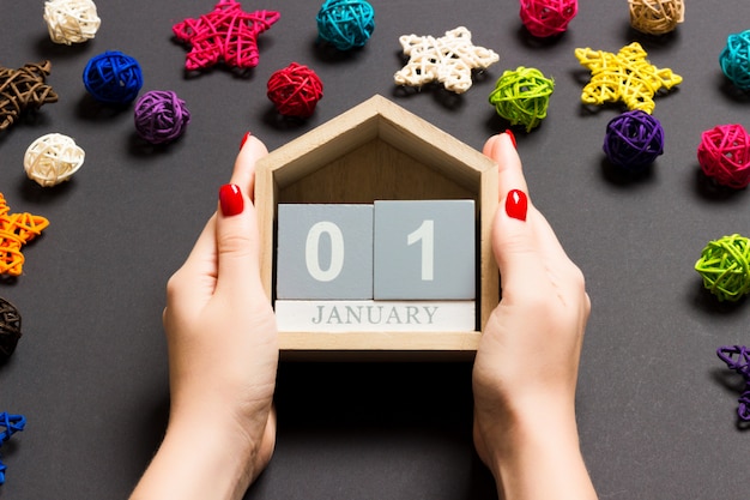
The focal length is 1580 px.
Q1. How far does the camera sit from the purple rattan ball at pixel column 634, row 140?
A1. About 84.5 centimetres

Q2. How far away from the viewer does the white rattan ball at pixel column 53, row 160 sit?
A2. About 85.9 centimetres

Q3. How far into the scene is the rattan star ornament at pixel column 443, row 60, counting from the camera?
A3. About 89.2 centimetres

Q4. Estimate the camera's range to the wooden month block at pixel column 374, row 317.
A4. About 76.3 centimetres

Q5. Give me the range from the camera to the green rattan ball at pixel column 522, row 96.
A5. About 85.7 centimetres

